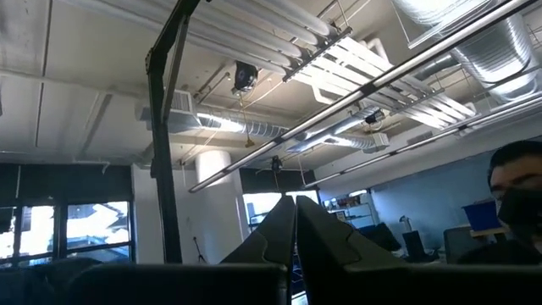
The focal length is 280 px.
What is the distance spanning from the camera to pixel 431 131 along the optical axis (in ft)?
15.89

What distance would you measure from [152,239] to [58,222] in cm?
126.1

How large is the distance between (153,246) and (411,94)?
436.1cm

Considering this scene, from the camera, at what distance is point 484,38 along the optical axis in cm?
263.9

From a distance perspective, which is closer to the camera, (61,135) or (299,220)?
(299,220)

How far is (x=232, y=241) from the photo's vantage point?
14.335 feet

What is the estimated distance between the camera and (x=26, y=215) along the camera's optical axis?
359.5 cm

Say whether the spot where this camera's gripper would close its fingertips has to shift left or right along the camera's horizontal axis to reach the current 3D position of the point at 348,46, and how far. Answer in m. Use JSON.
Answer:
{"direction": "right", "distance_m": 0.642}

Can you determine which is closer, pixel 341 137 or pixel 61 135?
pixel 61 135

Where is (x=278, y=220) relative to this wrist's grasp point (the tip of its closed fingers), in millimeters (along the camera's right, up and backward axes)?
(-9, 0, 29)

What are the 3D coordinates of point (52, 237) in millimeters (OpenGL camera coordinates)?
(-2940, -1100, -3616)

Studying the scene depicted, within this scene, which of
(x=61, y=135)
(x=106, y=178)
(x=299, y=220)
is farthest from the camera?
(x=106, y=178)

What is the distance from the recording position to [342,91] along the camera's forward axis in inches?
119.69

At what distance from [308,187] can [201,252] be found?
2.57 m

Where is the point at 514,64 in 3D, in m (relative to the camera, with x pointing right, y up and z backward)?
(2.767, 1.033, -3.108)

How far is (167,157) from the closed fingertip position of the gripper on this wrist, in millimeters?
735

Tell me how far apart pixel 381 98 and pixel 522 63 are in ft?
5.23

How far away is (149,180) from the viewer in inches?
182.72

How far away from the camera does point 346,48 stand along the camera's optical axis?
2382 mm

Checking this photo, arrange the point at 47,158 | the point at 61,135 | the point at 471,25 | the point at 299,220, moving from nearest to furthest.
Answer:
the point at 299,220
the point at 471,25
the point at 61,135
the point at 47,158

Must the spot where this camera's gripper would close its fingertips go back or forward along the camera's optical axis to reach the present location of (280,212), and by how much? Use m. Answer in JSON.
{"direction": "back", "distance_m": 0.022}

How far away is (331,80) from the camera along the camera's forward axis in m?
2.80

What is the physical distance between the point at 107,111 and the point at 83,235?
196.5 centimetres

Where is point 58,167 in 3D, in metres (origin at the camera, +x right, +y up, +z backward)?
(-3.190, -0.182, -4.049)

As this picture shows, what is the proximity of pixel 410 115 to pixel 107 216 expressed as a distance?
4700 millimetres

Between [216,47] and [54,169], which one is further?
[54,169]

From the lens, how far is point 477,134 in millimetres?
4501
